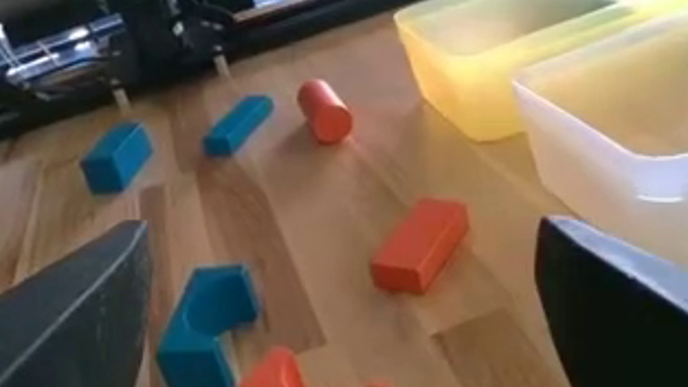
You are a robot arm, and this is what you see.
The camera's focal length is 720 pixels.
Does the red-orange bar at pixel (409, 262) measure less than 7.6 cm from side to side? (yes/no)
yes

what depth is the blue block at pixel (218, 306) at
36.3 cm

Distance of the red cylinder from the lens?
52.1 cm

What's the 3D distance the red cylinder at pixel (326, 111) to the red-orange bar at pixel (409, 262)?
18.6 cm

